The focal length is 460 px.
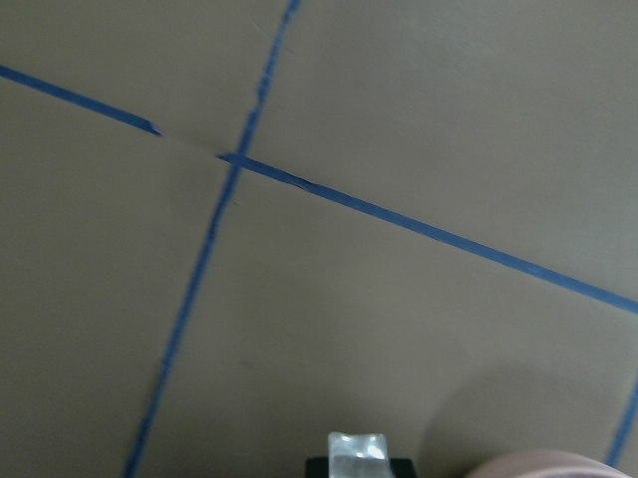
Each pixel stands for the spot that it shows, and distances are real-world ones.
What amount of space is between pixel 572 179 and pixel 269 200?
0.27 metres

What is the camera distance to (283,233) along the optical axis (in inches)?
16.44

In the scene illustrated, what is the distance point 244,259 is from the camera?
0.42 meters

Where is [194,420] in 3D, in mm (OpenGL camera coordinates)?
(-116, -170, -427)

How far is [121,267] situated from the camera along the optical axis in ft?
1.39

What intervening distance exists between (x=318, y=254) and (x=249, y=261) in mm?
63

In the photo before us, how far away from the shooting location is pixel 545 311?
410 millimetres

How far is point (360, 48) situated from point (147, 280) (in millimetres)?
285

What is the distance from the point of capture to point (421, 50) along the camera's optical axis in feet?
1.33

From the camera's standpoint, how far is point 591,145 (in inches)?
15.89

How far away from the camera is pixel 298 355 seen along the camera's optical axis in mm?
421

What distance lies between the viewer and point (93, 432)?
43.1 cm

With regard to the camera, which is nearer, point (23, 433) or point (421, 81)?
point (421, 81)

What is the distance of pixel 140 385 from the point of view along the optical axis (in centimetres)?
42.8

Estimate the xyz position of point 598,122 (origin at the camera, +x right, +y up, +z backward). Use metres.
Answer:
(0.244, 0.100, -0.403)

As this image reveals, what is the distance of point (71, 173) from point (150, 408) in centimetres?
22.9

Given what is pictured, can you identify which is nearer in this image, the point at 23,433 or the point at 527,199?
the point at 527,199

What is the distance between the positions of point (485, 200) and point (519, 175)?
0.04 metres

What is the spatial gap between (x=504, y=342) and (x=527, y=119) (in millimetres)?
198

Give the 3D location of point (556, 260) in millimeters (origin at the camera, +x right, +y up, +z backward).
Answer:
(210, -20, -408)
